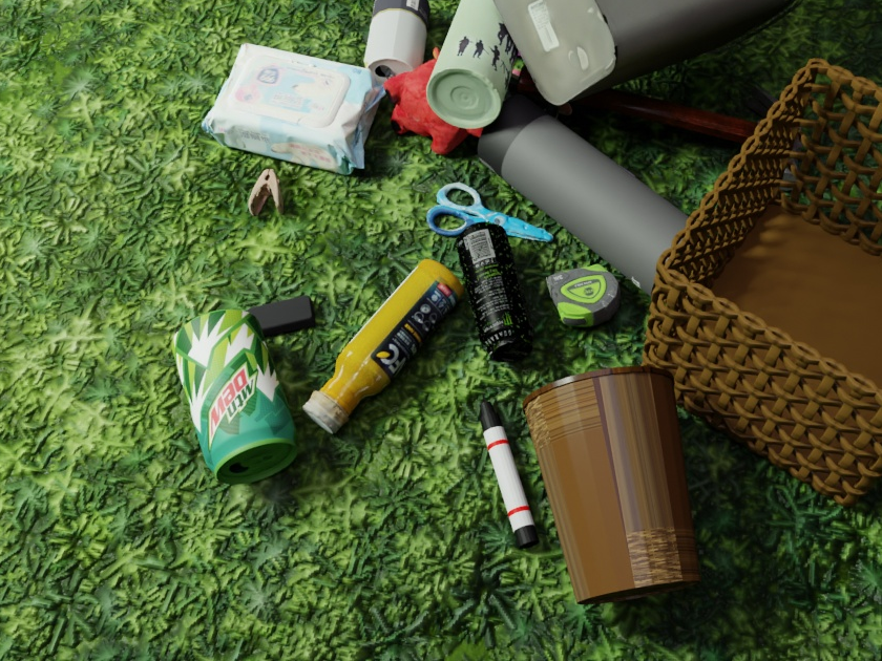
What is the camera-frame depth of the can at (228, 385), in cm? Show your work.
Opposite edges: (209, 312), (260, 480)
Actual span parallel to the image plane ≈ 16.0 cm
Apparent span = √((260 - 209)² + (480 - 312)²) = 176 px
Focal length ≈ 960 px
Depth = focal length · actual span / apparent span = 960 · 16.0 / 176 = 87.3 cm
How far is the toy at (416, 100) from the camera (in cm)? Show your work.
Opposite edges: (406, 71), (449, 153)
Actual span parallel to the image plane ≈ 9.9 cm
Apparent span = √((449 - 406)² + (153 - 71)²) = 93 px
Depth = focal length · actual span / apparent span = 960 · 9.9 / 93 = 102.2 cm
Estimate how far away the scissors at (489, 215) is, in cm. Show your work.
Opposite edges: (428, 226), (550, 234)
Actual span parallel to the image plane ≈ 12.7 cm
Apparent span = √((550 - 428)² + (234 - 226)²) = 122 px
Depth = focal length · actual span / apparent span = 960 · 12.7 / 122 = 99.9 cm
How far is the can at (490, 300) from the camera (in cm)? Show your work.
Opposite edges: (476, 223), (512, 360)
Actual span parallel to the image plane ≈ 13.7 cm
Apparent span = √((512 - 476)² + (360 - 223)²) = 142 px
Depth = focal length · actual span / apparent span = 960 · 13.7 / 142 = 92.6 cm
